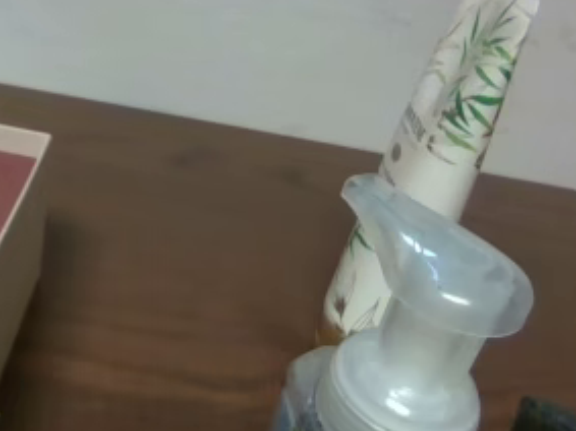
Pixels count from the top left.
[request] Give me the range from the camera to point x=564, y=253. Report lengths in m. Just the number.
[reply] 0.562
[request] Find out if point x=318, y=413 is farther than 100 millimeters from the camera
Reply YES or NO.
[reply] YES.
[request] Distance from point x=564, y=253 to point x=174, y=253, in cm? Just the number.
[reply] 32.0
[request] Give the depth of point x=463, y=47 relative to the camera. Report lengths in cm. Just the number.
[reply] 27.8
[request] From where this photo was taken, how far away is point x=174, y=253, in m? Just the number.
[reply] 0.421
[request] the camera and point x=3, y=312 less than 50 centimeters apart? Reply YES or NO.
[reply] YES.
